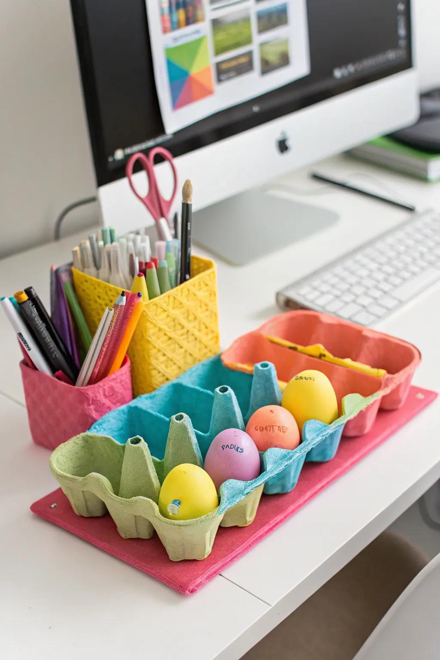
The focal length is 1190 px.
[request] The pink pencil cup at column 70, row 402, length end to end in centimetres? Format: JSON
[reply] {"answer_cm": 7.4}
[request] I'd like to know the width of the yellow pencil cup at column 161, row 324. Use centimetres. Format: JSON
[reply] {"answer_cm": 9.8}
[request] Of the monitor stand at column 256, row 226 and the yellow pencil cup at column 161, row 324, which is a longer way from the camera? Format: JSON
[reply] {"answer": "monitor stand"}
